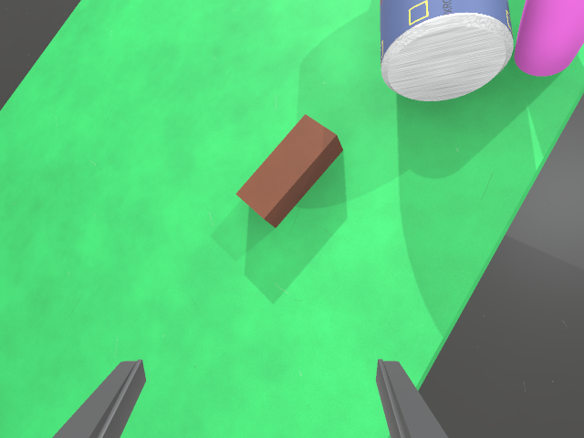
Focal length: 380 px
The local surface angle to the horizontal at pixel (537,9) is 90°.
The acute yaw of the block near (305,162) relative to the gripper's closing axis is 46°.
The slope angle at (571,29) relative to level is 89°.
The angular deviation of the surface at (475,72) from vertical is 0°.
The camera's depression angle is 64°.
